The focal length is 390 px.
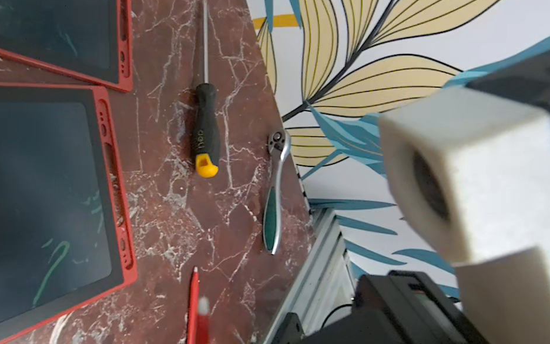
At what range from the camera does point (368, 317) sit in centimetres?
15.0

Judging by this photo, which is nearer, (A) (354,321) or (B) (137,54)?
(A) (354,321)

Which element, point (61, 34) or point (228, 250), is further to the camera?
point (228, 250)

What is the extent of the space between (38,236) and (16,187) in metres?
0.032

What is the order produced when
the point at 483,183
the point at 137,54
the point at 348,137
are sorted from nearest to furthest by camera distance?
the point at 483,183 < the point at 137,54 < the point at 348,137

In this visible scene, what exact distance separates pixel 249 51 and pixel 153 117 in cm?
21.2

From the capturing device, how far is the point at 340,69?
59.4cm

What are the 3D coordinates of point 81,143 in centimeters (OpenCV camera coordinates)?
(-13.7, -1.9, 25.8)

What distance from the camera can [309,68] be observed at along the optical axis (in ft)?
1.988

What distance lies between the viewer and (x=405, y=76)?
571 millimetres

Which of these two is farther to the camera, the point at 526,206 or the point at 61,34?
the point at 61,34

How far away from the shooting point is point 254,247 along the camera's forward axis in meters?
0.462

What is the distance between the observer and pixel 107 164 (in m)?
0.281

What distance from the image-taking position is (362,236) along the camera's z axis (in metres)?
0.696

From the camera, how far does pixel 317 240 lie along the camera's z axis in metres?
0.620

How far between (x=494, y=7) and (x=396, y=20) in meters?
0.093

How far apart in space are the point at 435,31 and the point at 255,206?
0.291 meters

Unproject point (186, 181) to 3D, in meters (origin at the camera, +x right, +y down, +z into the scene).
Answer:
(-0.085, 0.009, 0.367)

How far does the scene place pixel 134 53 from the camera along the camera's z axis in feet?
1.058

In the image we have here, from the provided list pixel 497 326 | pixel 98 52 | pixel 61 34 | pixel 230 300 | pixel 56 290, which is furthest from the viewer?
pixel 230 300

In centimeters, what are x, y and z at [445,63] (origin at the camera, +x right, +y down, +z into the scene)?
(19.3, -12.3, 55.0)

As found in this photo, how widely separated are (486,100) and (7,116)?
233 millimetres

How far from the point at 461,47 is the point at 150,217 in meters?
0.418
